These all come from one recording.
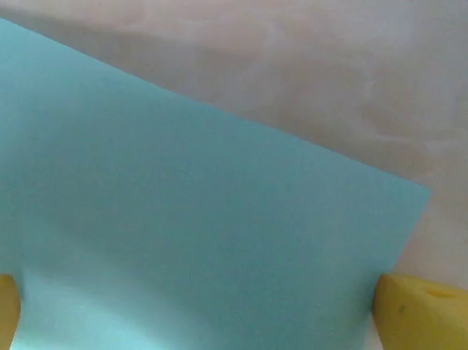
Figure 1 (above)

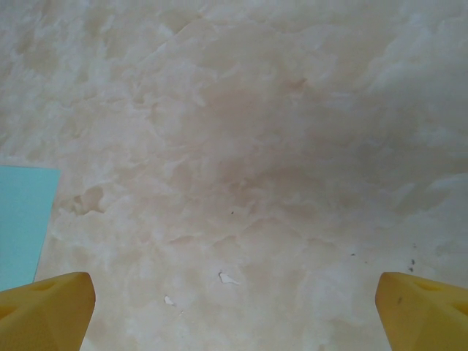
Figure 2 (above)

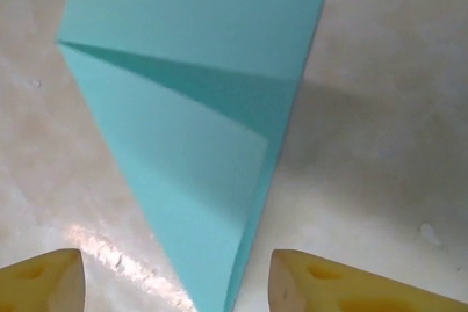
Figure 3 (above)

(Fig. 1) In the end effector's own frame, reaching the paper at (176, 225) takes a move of 0.5 cm to the left, 1.6 cm up and 0.7 cm forward.
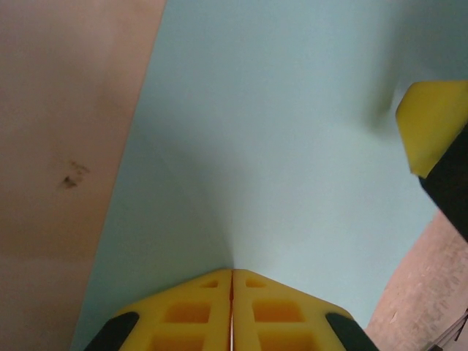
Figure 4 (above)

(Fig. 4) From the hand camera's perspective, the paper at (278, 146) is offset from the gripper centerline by 4.1 cm up.
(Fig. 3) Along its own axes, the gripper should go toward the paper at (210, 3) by 1.5 cm to the right and 2.6 cm up.
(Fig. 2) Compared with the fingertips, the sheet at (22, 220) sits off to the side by 23.2 cm to the left.
